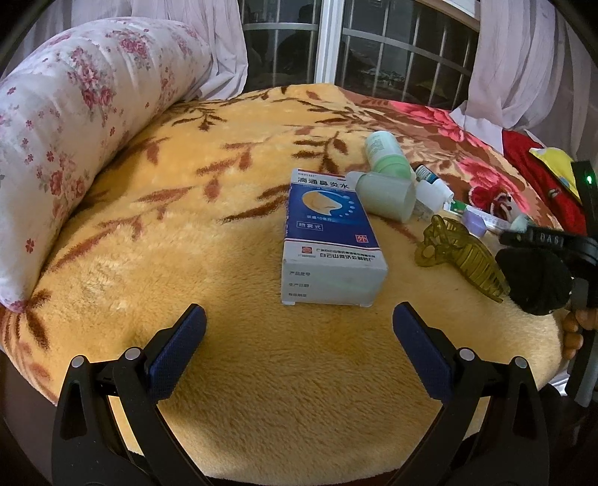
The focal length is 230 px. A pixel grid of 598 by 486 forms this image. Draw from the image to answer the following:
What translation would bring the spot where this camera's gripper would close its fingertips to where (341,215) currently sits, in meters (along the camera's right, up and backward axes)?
(0.025, 0.051, -0.008)

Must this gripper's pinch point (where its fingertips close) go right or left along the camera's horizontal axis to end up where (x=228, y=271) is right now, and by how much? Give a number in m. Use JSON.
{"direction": "left", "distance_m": 0.043}

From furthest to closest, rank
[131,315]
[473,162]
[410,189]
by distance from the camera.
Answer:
[473,162], [410,189], [131,315]

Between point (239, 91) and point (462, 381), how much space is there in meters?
0.652

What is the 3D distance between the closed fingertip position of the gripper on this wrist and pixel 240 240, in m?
0.060

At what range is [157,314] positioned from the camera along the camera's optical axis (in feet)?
0.337

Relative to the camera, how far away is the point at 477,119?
1.549 ft

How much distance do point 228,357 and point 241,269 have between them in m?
0.055

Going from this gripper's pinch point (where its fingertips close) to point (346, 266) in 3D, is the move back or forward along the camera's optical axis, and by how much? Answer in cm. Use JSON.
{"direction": "back", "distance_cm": 2.7}

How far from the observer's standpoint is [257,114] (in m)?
0.383

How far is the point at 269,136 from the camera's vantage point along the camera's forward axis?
0.303m

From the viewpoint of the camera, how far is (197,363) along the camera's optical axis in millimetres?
92

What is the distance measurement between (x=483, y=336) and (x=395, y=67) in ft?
2.629

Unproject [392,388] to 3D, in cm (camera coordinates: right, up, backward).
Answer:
(4.6, -7.3, -9.3)

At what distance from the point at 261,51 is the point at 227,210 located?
66.0 cm

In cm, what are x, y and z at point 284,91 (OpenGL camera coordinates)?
(-4.0, 37.9, -48.3)

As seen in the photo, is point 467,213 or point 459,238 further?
point 467,213

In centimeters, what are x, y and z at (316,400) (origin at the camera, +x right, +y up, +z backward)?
(0.8, -7.4, -9.0)

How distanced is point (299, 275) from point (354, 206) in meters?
0.068

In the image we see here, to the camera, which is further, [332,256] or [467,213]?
[467,213]

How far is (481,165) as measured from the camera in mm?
364

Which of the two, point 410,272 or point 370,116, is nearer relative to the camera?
point 410,272

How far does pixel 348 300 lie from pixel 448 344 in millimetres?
58

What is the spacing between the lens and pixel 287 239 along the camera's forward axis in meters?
0.113

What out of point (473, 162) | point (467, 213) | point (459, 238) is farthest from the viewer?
point (473, 162)

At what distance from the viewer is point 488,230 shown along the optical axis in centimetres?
22.0

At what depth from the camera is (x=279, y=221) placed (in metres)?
0.180
